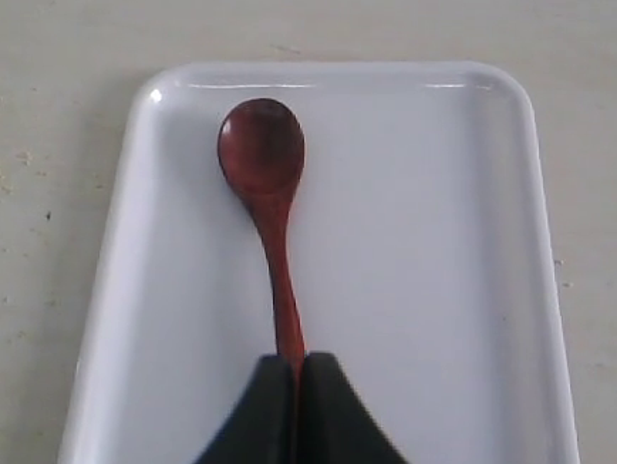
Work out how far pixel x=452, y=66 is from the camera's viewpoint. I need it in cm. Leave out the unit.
35.7
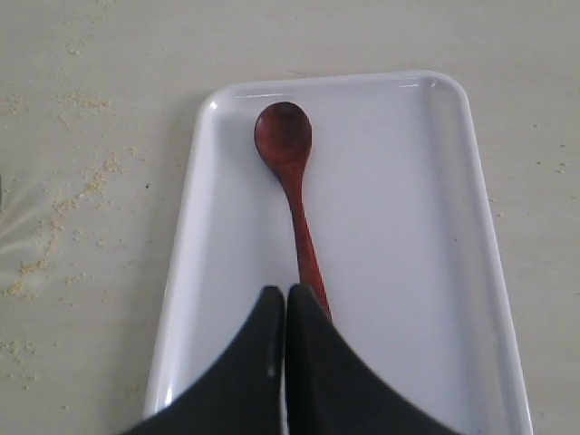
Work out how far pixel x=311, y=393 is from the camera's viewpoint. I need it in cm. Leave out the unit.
7.0
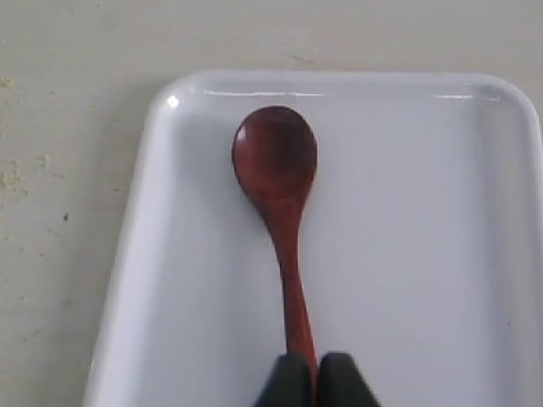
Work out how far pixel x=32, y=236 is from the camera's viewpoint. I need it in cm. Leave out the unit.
34.3
